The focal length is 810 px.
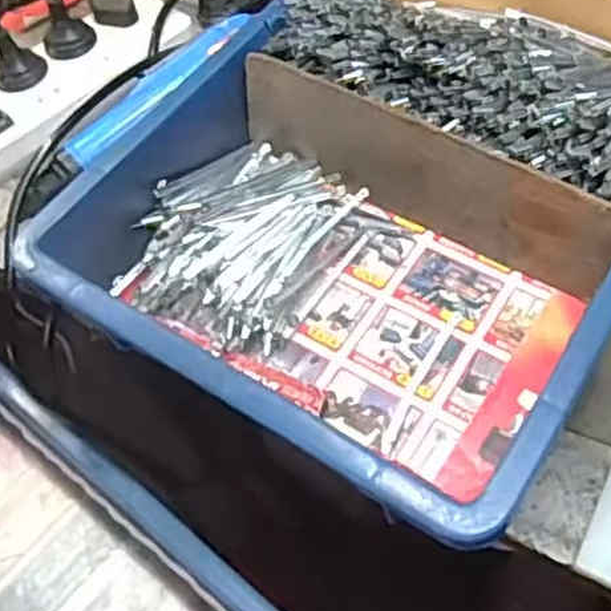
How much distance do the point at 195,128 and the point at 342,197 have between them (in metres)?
0.099

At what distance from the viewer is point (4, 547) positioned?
618 millimetres

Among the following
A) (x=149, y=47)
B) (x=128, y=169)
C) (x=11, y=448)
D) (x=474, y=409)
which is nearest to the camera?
(x=474, y=409)

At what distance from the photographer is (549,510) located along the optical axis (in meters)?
0.398

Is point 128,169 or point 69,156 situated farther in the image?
point 69,156

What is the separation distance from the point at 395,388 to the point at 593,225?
13.6 centimetres

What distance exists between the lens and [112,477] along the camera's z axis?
1.823ft

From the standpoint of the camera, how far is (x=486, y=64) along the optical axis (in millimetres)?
443

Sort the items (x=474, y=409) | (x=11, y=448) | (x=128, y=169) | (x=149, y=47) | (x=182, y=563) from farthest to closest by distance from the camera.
(x=11, y=448), (x=149, y=47), (x=182, y=563), (x=128, y=169), (x=474, y=409)

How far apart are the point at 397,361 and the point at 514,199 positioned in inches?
4.31

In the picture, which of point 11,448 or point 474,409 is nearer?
point 474,409

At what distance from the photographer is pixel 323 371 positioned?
45.4 cm

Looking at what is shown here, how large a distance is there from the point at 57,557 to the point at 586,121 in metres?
0.453

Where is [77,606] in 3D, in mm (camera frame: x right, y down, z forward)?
(-143, 190, 589)

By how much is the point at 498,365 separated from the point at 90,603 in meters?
0.324

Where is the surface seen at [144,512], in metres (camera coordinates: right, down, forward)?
(-0.095, 0.123, 0.541)

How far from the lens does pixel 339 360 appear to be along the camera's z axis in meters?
0.456

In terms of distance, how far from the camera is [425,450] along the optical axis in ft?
1.374

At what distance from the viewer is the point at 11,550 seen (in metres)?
0.617

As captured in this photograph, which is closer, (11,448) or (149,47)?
(149,47)

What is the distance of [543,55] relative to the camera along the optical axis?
0.439 meters

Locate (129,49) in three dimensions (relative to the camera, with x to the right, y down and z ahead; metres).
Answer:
(-0.126, -0.186, 0.587)

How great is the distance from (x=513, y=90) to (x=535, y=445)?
20.9 centimetres
